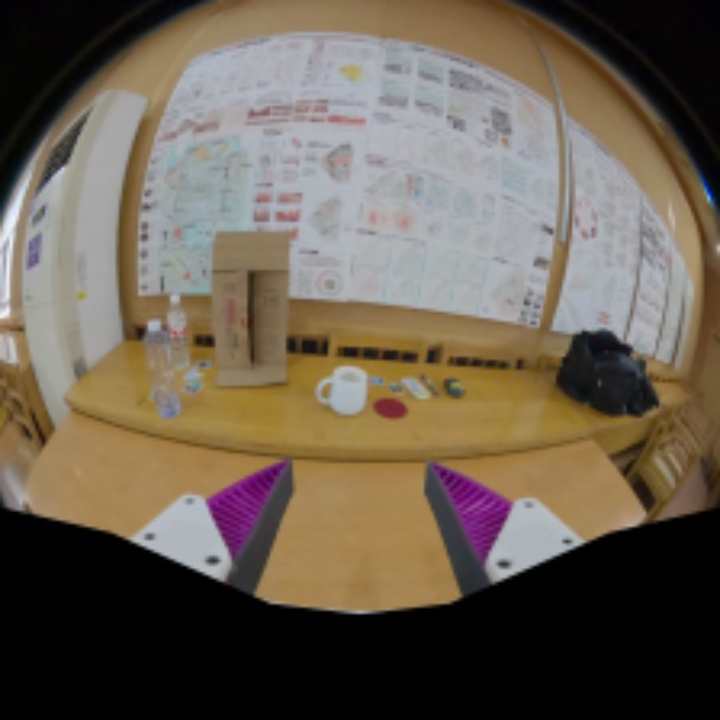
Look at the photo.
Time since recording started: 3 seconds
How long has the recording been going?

The recording has been going for 3 seconds.

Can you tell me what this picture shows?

A gripper with two purple fingers faces a wooden table holding bottles, a cardboard box, a white mug and a black bag, with large printed posters on the wall behind.

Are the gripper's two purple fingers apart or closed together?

Apart, with nothing between them

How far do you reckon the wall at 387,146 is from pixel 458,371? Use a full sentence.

A string stretched from the wall at 387,146 to pixel 458,371 would measure 84.1 cm.

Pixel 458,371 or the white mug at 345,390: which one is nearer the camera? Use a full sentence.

In the depth comparison of pixel 458,371 and the white mug at 345,390, the closer one is the white mug at 345,390.

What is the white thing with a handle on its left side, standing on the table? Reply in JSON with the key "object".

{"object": "mug"}

